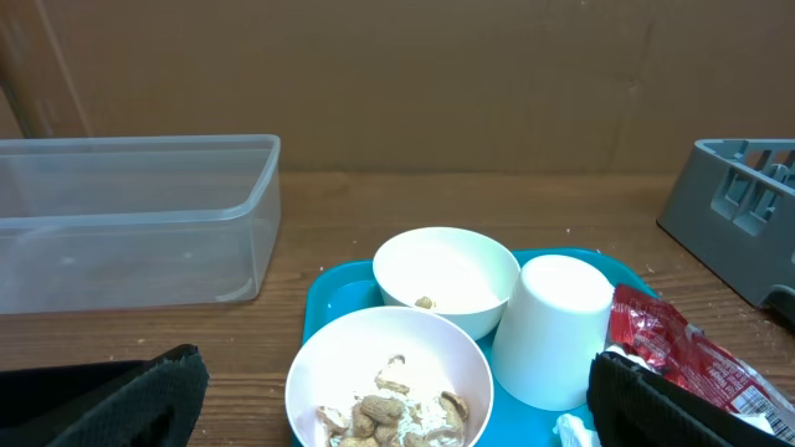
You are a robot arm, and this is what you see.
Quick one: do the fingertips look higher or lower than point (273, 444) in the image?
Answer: higher
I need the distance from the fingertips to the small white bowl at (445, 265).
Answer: 283 mm
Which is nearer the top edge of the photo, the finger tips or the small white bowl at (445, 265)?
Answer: the small white bowl at (445, 265)
